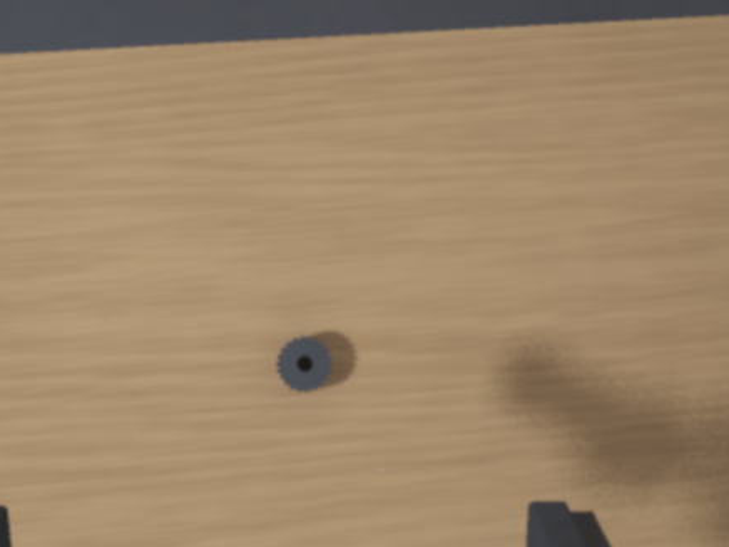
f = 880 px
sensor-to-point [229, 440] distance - 32.1 cm
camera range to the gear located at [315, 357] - 31.2 cm
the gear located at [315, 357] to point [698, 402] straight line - 15.1 cm
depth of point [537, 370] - 33.8 cm
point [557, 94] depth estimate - 35.4 cm
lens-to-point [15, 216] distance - 32.3 cm
